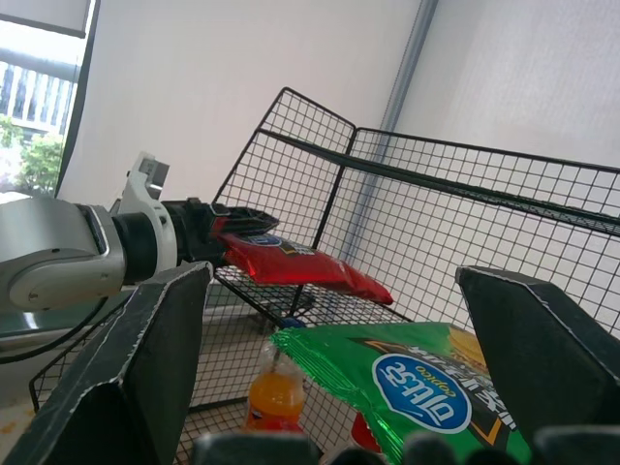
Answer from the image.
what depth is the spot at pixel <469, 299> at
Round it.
10 cm
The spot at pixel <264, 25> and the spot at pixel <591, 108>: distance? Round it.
57 cm
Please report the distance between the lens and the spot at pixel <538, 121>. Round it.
67 cm
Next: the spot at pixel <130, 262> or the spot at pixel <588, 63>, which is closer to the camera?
the spot at pixel <130, 262>
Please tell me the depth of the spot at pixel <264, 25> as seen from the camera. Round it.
66 cm
